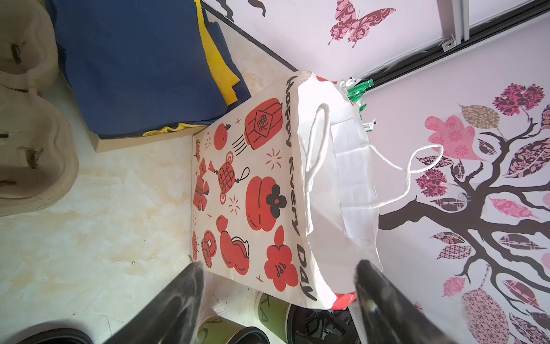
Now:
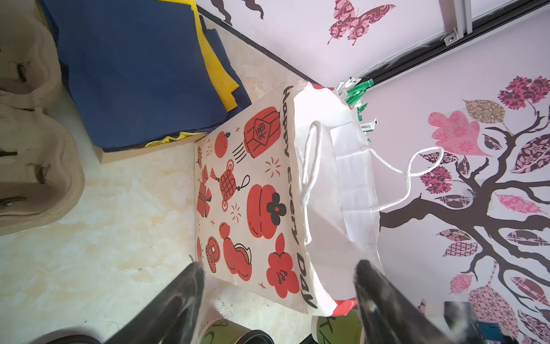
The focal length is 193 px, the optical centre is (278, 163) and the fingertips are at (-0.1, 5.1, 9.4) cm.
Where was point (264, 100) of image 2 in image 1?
[266, 92]
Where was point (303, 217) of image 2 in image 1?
[305, 206]
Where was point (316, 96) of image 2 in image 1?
[319, 89]
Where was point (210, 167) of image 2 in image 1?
[209, 160]
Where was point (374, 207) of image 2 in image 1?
[373, 204]
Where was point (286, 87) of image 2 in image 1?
[290, 77]
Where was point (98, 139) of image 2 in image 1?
[94, 126]
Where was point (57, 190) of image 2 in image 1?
[49, 175]
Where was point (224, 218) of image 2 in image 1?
[222, 211]
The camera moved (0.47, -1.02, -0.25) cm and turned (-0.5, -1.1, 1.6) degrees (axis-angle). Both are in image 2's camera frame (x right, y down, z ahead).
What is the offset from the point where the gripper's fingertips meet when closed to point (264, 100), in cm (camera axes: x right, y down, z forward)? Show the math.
Match in image 1: (266, 92)
Lens distortion: small, but non-square pixels can throw off triangulation
Depth ≈ 22.1 cm
Right of the camera ≈ -1.5 cm
Down from the camera ≈ -6.8 cm
From the fingertips = (right, down, depth) - fingertips = (-1.5, -6.8, 22.1) - (-0.1, 5.1, 9.4) = (-1.4, -11.9, 12.7) cm
Would closing now pinch that exact spot? no
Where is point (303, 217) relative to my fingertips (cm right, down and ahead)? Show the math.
Match in image 1: (305, 206)
Lens distortion: small
With the camera's turn undone = (305, 206) rotated by (0.5, 1.1, -1.6) degrees = (310, 204)
Parallax in y = 204 - 217 = -13 px
Pixels from centre = 204 - 163 = 41 px
Depth = (focal length * move down - pixels from centre * move ahead) / parallax = (193 * (-1.02) - 41 * (-0.25)) / (-13) = (-196.86 - (-10.25)) / (-13) = -186.61 / (-13) = 14.4 cm
Right of the camera ≈ 1.9 cm
Down from the camera ≈ 3.8 cm
From the fingertips = (right, down, depth) - fingertips = (1.9, 3.8, 14.4) - (-0.1, 5.1, 9.4) = (2.0, -1.3, 5.0) cm
Would closing now pinch that exact spot? no
